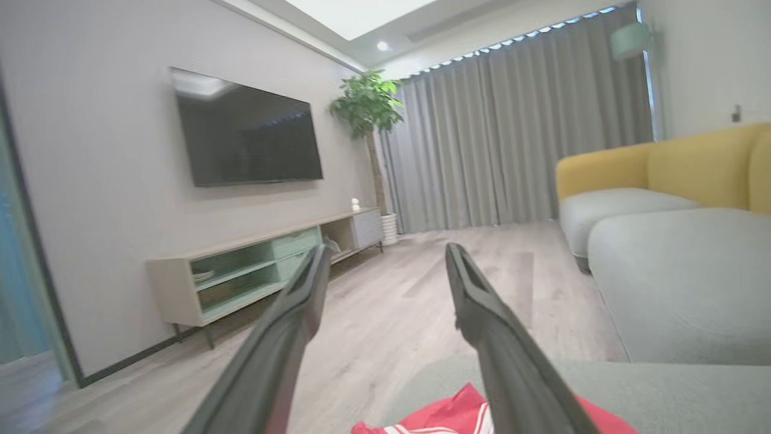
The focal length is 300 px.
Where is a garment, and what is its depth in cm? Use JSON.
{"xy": [446, 416], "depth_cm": 34.2}
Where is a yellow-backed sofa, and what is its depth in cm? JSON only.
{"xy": [662, 181], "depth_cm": 190.9}
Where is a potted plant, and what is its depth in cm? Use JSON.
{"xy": [367, 109], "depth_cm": 314.2}
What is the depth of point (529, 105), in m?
3.225
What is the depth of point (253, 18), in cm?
232.4
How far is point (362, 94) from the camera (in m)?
3.042
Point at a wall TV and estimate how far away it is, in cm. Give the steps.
Pixel: (247, 138)
Endpoints: (243, 85), (249, 184)
Apparent span = √((249 - 243)² + (184 - 85)²) = 99 px
Actual span ≈ 74.1 cm
Distance = focal length × actual span / apparent span = 300 × 74.1 / 99 = 224.5 cm
